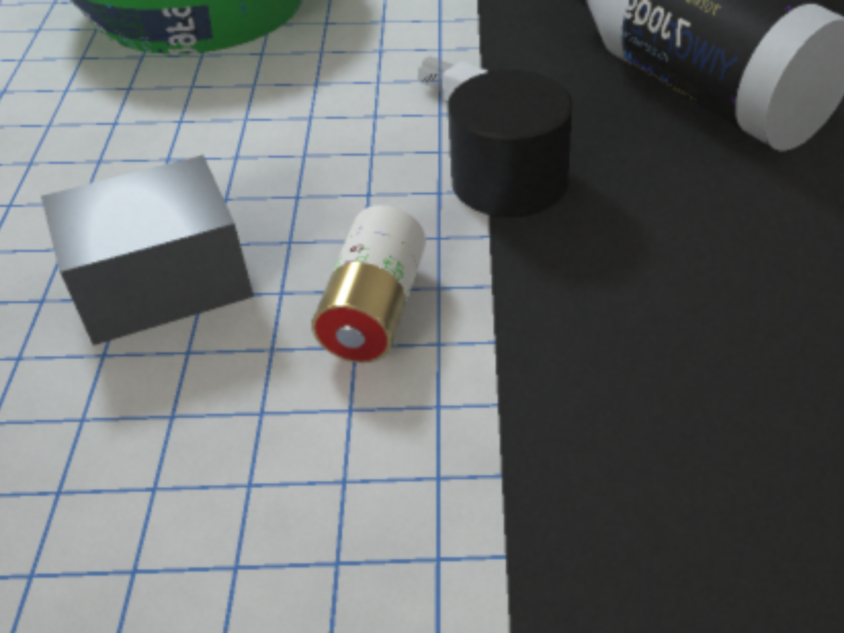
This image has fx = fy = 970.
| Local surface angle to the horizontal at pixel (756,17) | 28° |
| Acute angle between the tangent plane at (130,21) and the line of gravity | 24° |
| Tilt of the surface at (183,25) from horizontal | 66° |
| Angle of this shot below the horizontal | 44° |
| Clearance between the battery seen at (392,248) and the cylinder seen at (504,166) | 35 mm |
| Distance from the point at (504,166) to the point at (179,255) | 116 mm |
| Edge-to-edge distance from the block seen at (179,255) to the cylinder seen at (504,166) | 85 mm |
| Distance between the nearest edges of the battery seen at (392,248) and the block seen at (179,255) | 30 mm |
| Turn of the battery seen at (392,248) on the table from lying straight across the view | 77° |
